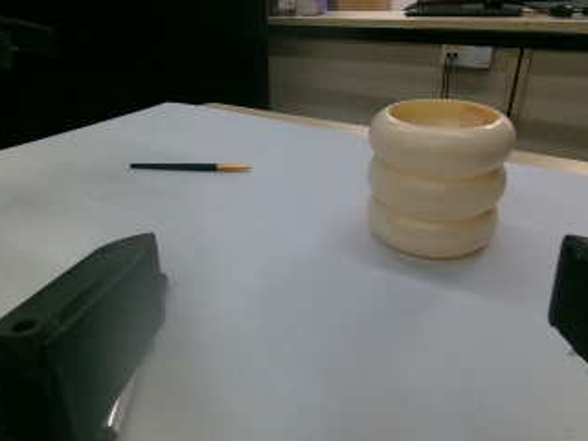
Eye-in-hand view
The breadth of the cup is about 0.097m.
